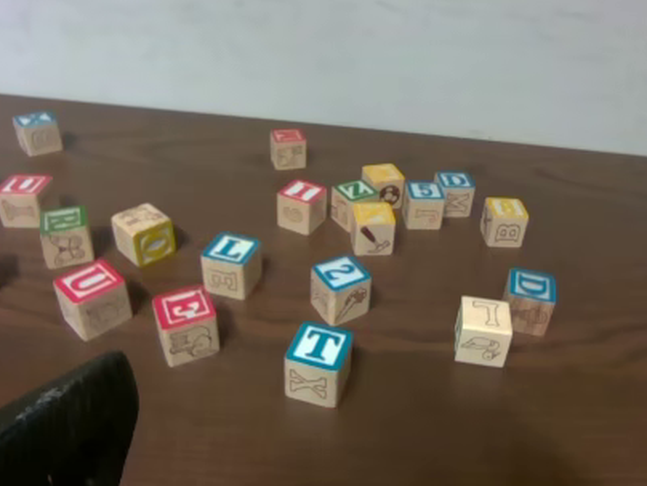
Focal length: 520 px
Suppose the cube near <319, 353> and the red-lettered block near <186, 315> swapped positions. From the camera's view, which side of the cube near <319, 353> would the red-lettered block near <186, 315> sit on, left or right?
right
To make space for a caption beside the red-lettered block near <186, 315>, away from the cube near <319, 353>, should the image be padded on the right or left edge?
left
